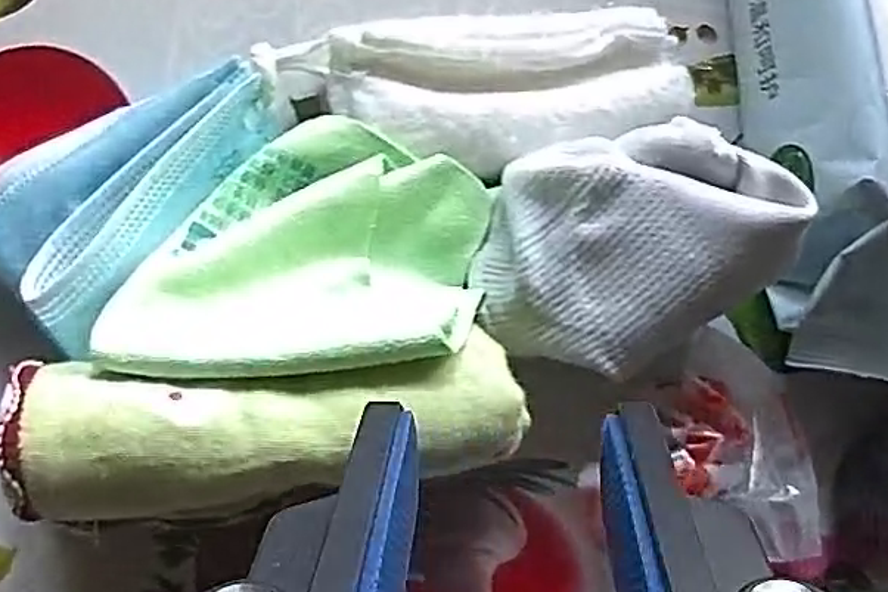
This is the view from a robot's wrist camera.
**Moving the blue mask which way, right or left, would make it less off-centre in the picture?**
right

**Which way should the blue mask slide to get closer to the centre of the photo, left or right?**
right

